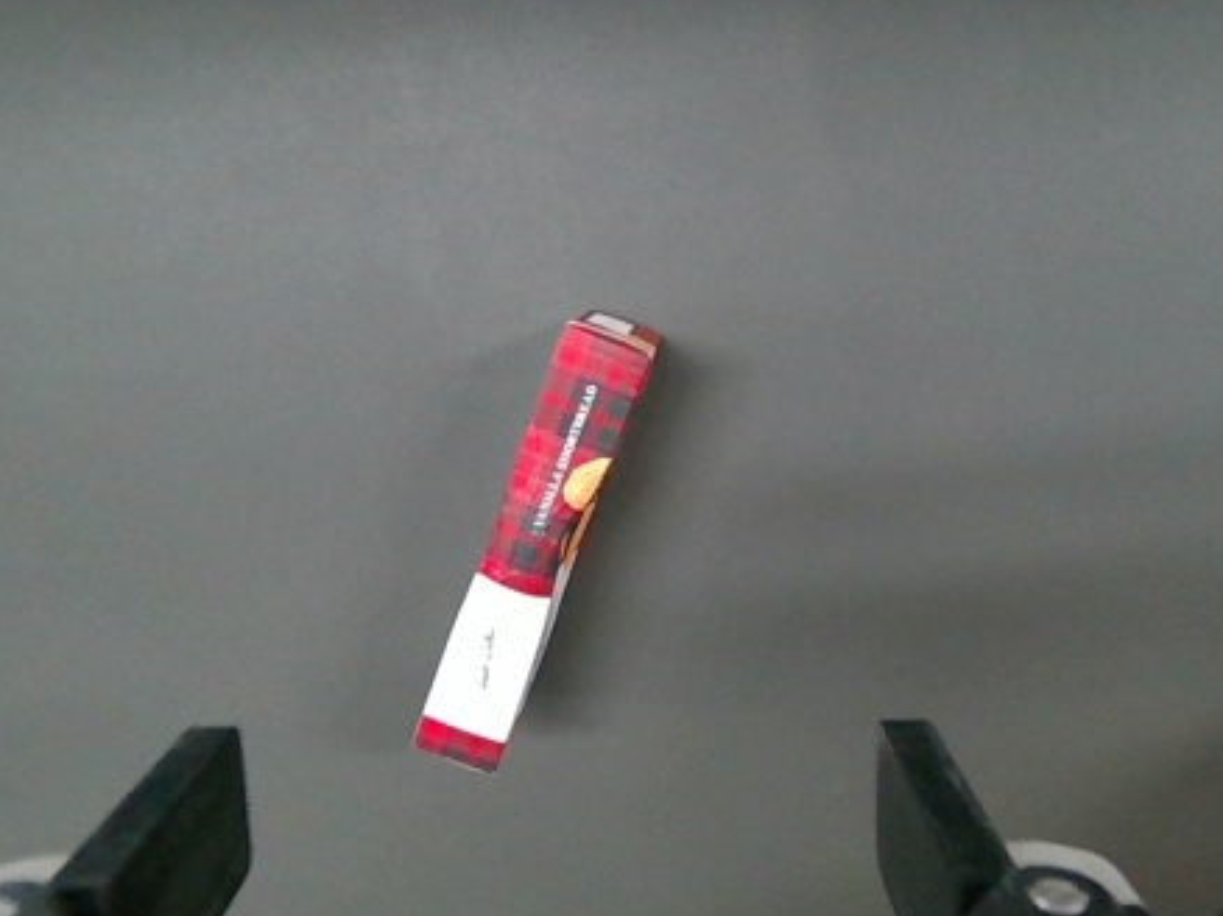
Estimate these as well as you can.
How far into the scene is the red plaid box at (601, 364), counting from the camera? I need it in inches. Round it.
approx. 19 inches
